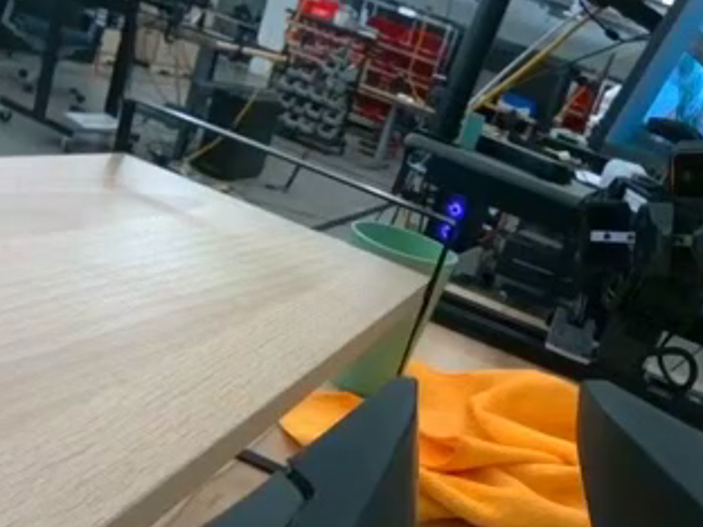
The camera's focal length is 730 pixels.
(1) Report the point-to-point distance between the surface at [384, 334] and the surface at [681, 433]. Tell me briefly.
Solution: Somewhere around 26.5 centimeters.
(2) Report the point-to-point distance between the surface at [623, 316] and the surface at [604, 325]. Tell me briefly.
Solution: Somewhere around 4.1 centimeters.
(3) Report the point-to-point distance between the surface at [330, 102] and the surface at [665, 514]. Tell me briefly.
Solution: Somewhere around 490.8 centimeters.
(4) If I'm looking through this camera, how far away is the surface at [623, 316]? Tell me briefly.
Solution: 74.0 centimeters or so.
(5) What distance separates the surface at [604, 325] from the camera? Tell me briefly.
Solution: The camera is 77.8 centimeters from the surface at [604, 325].
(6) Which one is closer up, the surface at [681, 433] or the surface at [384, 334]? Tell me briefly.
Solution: It looks like the surface at [681, 433] is nearer.
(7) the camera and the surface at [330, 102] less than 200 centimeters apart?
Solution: No
